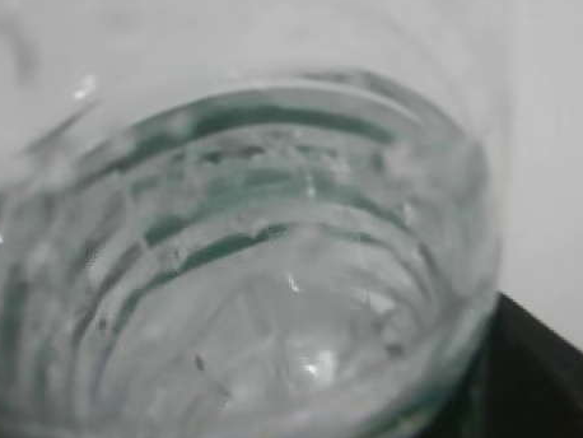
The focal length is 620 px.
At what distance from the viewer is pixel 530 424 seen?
9.2 cm

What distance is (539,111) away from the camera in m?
0.216

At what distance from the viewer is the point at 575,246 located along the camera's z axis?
17.2cm

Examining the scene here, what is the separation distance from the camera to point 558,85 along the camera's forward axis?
0.737ft

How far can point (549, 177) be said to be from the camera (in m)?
0.192

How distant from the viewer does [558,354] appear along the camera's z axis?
9.1cm

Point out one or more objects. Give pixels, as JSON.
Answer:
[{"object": "clear Nongfu Spring water bottle", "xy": [239, 285]}]
